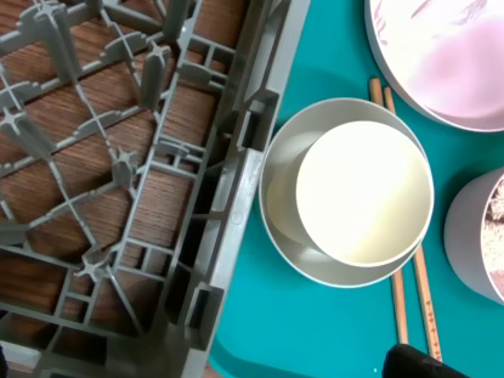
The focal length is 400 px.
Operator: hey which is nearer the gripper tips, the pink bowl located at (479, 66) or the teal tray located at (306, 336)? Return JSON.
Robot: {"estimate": "teal tray"}
